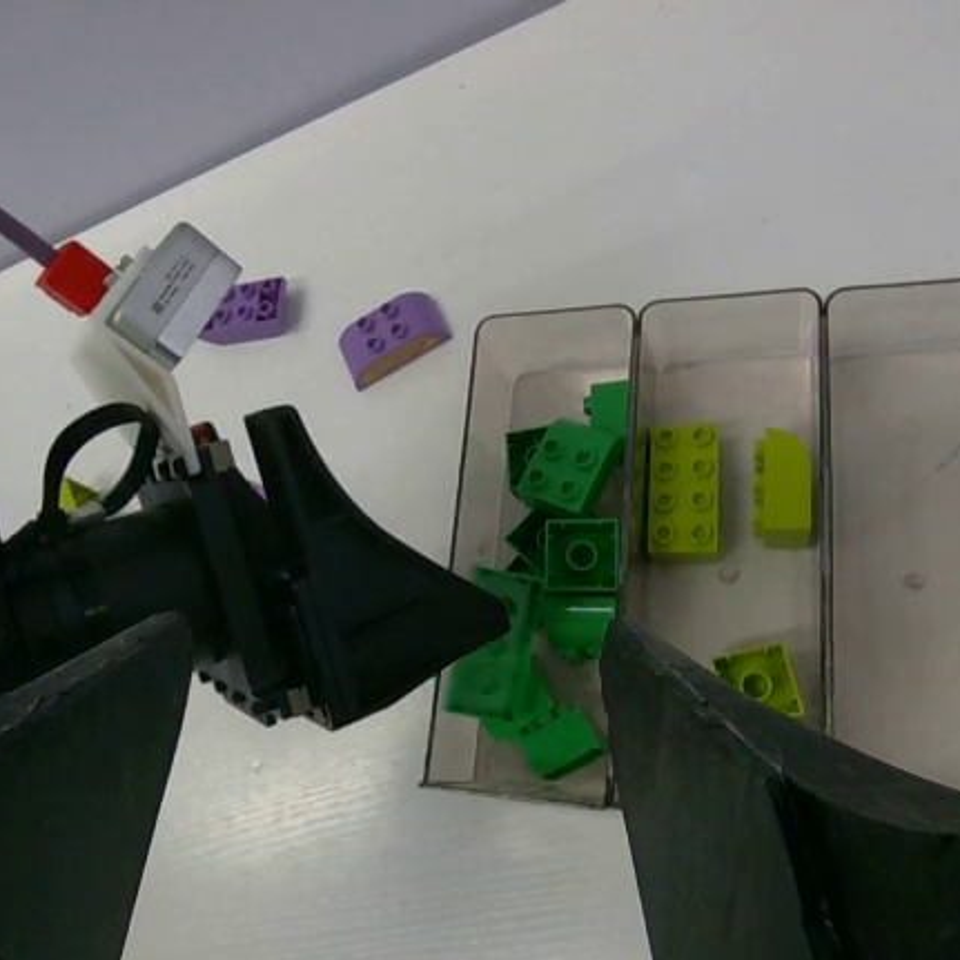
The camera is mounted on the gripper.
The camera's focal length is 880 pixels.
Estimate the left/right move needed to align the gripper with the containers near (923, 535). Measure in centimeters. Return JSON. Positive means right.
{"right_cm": 22.6}
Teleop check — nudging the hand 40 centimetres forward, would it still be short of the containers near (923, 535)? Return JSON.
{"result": false}
